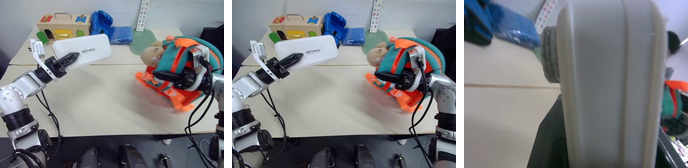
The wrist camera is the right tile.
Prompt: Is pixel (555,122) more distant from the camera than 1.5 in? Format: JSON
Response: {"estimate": true}

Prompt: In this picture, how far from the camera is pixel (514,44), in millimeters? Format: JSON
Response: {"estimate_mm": 467}

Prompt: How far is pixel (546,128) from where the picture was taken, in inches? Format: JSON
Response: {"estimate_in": 2.4}

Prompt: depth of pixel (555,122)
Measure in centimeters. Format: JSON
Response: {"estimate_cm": 6.3}

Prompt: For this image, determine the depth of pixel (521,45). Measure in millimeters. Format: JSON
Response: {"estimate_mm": 489}

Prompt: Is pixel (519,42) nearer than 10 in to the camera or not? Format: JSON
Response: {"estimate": false}

